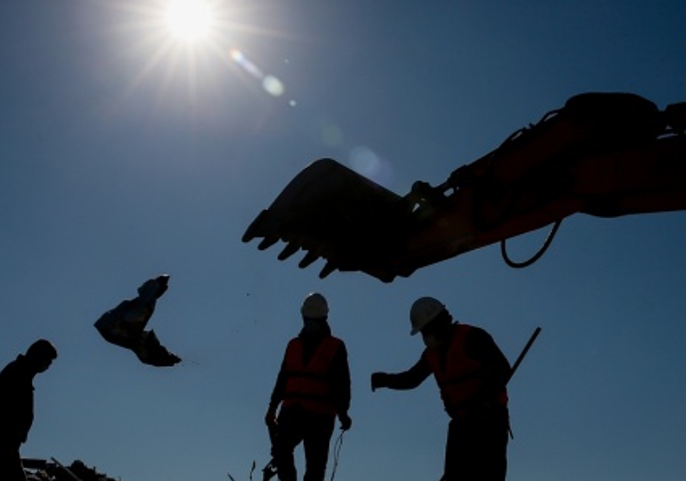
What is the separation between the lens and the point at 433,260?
4933 millimetres

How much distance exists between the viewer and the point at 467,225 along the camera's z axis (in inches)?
181

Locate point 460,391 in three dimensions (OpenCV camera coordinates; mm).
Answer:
(874, 1115, 5643)

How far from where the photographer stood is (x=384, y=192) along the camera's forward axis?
5.24 meters

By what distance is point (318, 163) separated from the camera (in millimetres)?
5230

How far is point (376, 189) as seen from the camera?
5235 millimetres

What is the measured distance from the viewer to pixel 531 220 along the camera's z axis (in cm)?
426

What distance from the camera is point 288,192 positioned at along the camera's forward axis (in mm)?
5269

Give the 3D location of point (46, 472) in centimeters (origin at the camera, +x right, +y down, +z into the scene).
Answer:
(-346, 270, 901)

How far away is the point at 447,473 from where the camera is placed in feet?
18.5

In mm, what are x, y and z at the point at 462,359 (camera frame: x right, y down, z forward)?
(887, 877, 5655)

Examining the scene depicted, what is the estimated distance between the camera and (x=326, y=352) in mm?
6879
